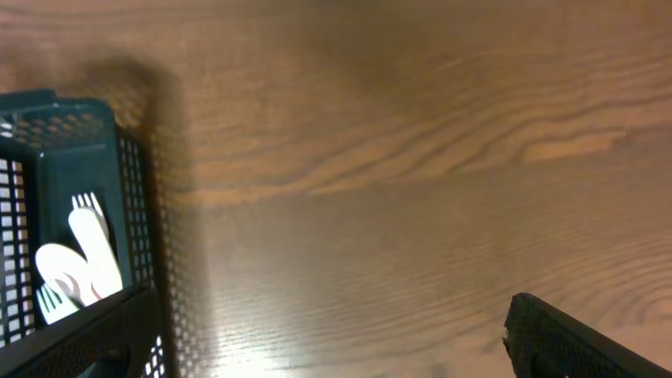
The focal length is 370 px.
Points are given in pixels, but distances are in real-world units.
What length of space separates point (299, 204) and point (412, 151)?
125mm

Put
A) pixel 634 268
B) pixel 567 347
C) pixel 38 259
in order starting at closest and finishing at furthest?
pixel 567 347
pixel 38 259
pixel 634 268

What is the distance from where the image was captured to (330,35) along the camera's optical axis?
1.240 feet

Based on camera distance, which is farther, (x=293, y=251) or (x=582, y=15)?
(x=582, y=15)

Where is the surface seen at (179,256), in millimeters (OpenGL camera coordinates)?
(-149, -64, -351)

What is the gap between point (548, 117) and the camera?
0.387 meters

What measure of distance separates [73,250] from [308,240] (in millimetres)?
212

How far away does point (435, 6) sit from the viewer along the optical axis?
0.388 m

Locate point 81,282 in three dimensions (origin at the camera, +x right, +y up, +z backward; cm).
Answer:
(-22.8, -8.4, -32.6)

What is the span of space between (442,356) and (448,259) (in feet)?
0.305

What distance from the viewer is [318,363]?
1.156ft

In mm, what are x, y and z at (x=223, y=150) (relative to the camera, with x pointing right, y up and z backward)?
(-111, 38, -362)

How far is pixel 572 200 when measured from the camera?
382 mm

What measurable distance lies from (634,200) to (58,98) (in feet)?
1.754

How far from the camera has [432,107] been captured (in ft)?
1.245

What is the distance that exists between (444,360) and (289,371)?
0.149 meters

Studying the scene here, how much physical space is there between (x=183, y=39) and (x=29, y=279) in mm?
262

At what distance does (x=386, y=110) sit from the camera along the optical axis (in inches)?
14.80

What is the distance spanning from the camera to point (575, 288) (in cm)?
37.4

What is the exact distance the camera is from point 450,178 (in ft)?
1.230

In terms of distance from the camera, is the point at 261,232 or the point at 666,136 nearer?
the point at 261,232

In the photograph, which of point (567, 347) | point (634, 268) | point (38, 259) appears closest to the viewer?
point (567, 347)
